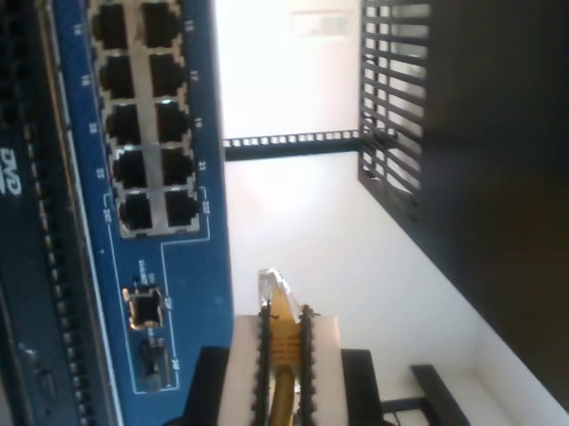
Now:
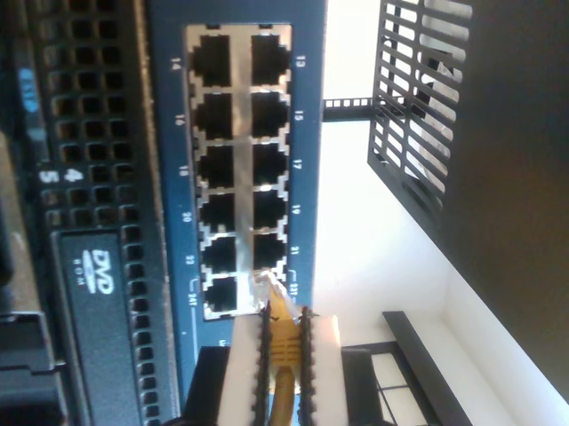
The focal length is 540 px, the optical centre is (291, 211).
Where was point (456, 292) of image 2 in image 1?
[486, 343]
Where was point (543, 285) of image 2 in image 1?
[504, 259]
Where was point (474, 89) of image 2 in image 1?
[436, 83]
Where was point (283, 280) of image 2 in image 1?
[194, 198]
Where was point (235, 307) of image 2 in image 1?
[150, 226]
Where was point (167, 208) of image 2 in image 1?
[73, 120]
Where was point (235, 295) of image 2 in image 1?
[149, 213]
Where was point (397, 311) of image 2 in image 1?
[426, 364]
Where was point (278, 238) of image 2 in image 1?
[185, 154]
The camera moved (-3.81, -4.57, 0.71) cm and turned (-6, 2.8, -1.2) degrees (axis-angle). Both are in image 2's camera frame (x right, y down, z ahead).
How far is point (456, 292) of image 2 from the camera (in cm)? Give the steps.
Match in image 1: (486, 343)
Lens distortion: small
Corrected for the turn = (486, 343) rotated by (6, -2.8, 1.2) degrees = (451, 286)
Shift in y = 286 - 292 = -6 px, too small to triangulate
Depth ≈ 422.9 cm
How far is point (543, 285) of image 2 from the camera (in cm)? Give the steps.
Match in image 1: (504, 259)
Lens distortion: small
Corrected for the turn = (504, 259) rotated by (6, -2.8, 1.2) degrees = (473, 206)
Shift in y = 206 - 285 = -79 px
Pixels from centre = 206 - 211 = -5 px
Depth = (focal length × move down - pixels from centre × move ahead) / shift = (540 × (-4.57) - (-5) × 0.71) / (-79) = (-2467.8 - (-3.55)) / (-79) = -2464.25 / (-79) = 31.2 cm
